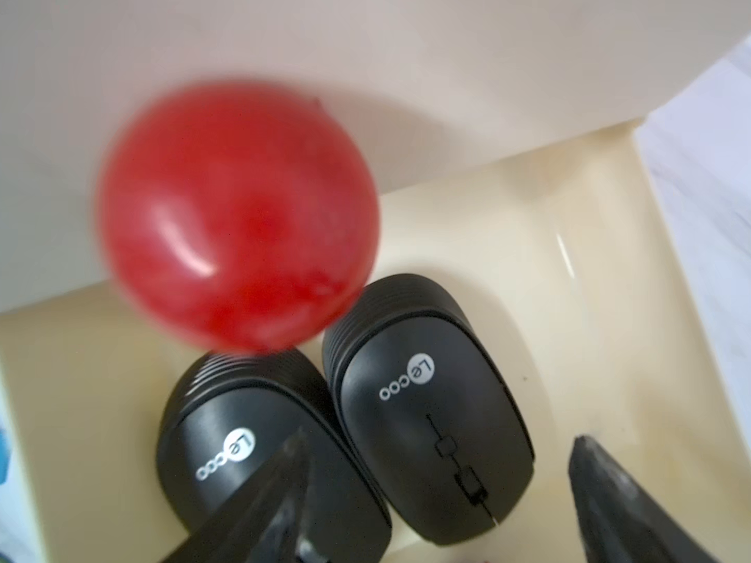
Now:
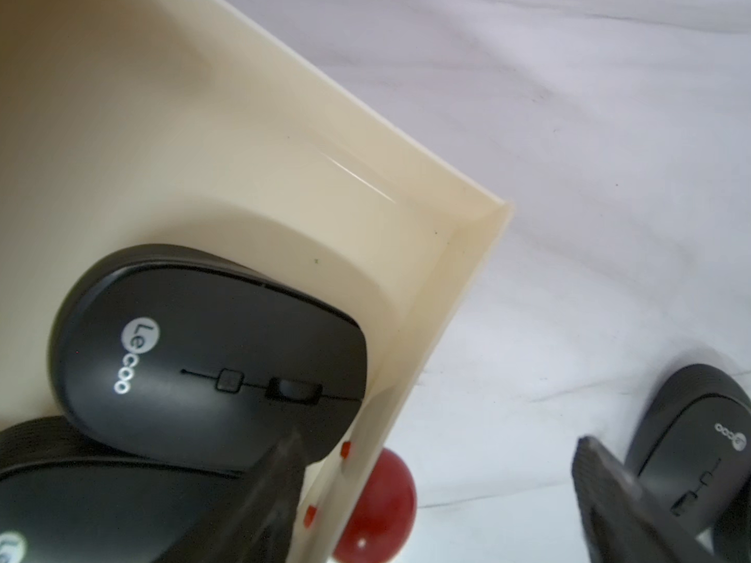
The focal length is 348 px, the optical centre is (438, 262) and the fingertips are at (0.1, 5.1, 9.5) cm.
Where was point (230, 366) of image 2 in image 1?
[454, 436]
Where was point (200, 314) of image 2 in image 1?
[456, 384]
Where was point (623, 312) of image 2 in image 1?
out of view
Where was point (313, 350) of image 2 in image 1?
[498, 461]
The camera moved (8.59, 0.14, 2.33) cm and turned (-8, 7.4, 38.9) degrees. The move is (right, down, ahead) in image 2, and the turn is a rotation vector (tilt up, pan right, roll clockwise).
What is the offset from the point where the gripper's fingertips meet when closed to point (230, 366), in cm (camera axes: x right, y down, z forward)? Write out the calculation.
Match in image 1: (454, 436)
Lens distortion: small
Corrected for the turn = (454, 436) rotated by (8, -7.4, -38.9) degrees = (496, 350)
Shift in x = 496 - 230 = 266 px
Pixels from centre = 496 - 438 = 58 px
Depth = (focal length * move right - pixels from centre * move ahead) / shift = (348 * 8.59 - 58 * 2.33) / 266 = (2989.32 - 135.14) / 266 = 2854.18 / 266 = 10.7 cm
Right of the camera: about -6.3 cm
Down from the camera: about 3.0 cm
From the fingertips = (right, down, depth) - fingertips = (-6.3, 3.0, 10.7) - (0.1, 5.1, 9.5) = (-6.4, -2.1, 1.2) cm
Would the fingertips close on that exact spot? no
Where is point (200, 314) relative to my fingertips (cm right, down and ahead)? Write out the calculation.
Match in image 1: (456, 384)
Lens distortion: small
Corrected for the turn = (456, 384) rotated by (8, -7.4, -38.9) degrees = (468, 312)
Shift in x = 468 - 200 = 268 px
Pixels from centre = 468 - 438 = 30 px
Depth = (focal length * move right - pixels from centre * move ahead) / shift = (348 * 8.59 - 30 * 2.33) / 268 = (2989.32 - 69.9) / 268 = 2919.42 / 268 = 10.9 cm
Right of the camera = (x - centre x) * depth / focal length = (200 - 438) * 10.9 / 348 = -7.5 cm
Down from the camera = (y - centre y) * depth / focal length = (314 - 262) * 10.9 / 348 = 1.6 cm
From the fingertips = (right, down, depth) - fingertips = (-7.5, 1.6, 10.9) - (0.1, 5.1, 9.5) = (-7.6, -3.5, 1.4) cm
Would the fingertips close on that exact spot? no
